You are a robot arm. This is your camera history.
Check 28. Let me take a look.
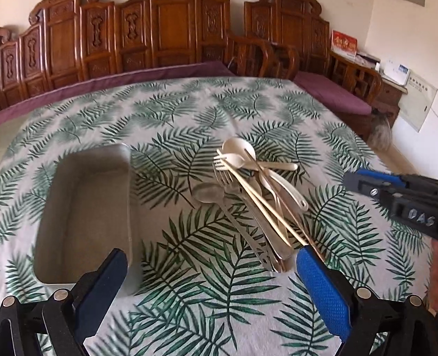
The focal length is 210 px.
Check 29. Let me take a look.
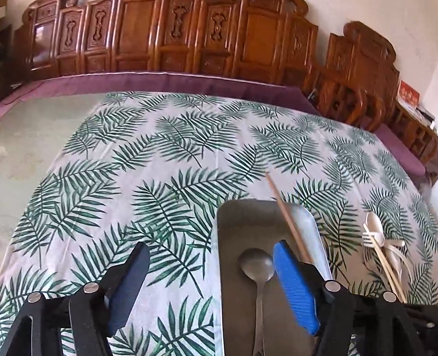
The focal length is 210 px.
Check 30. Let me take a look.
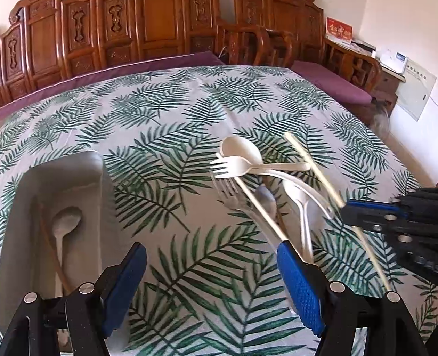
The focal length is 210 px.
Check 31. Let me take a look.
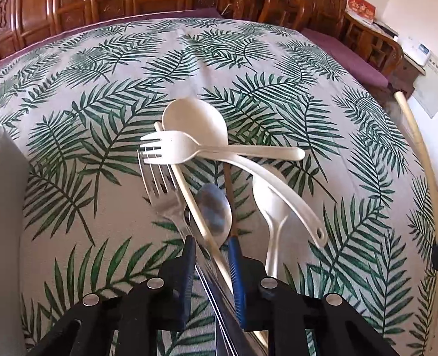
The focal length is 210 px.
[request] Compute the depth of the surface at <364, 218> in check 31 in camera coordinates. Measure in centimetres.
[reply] 17.2 cm
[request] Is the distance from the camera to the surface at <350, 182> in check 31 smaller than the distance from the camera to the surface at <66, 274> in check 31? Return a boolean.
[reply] false
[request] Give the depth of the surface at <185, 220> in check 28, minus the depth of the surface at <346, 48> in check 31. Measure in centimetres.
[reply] -62.5 cm
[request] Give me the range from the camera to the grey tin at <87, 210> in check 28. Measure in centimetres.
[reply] 26.2 cm
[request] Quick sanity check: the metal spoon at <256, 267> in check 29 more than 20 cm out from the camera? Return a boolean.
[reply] true
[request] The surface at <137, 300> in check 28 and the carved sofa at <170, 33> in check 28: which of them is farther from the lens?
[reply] the carved sofa at <170, 33> in check 28
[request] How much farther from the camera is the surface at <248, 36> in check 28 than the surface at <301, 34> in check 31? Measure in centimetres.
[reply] 66.2 cm
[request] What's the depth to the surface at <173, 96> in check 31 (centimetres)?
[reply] 22.6 cm
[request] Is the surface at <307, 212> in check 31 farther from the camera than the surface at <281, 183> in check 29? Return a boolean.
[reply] false
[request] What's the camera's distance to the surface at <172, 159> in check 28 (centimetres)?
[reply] 35.7 cm
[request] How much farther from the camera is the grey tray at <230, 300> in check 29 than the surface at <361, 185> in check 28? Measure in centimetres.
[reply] 4.0 cm
